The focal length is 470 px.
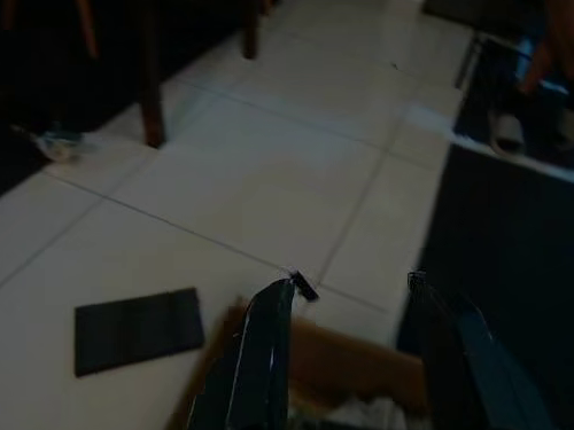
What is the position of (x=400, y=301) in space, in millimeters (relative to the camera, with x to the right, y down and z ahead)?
(238, 182, 964)

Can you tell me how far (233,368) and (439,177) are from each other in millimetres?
1257

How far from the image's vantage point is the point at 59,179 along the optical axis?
3.698 feet

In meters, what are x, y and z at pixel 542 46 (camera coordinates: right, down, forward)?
(0.740, -0.489, 1.314)

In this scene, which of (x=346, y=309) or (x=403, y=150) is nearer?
(x=346, y=309)

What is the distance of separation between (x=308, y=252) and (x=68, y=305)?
487 mm

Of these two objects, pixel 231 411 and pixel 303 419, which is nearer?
pixel 231 411

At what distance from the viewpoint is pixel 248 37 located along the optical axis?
1.534 m

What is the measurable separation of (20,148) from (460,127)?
1220 millimetres

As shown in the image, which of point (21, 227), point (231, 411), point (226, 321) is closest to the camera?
point (231, 411)

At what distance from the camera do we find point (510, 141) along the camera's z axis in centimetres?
135.0

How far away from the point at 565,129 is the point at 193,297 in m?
1.189

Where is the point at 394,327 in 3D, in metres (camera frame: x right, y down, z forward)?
(0.216, 0.227, 0.920)

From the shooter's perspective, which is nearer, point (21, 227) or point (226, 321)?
point (226, 321)

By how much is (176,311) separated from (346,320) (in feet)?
1.086

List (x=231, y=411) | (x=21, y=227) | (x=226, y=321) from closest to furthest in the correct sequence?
(x=231, y=411)
(x=226, y=321)
(x=21, y=227)

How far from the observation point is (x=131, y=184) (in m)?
1.135

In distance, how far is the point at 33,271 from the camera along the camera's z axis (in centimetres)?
95.1

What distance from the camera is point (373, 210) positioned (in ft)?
3.754

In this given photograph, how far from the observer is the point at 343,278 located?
996 millimetres

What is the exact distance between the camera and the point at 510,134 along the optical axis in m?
1.340

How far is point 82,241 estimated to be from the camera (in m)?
1.009
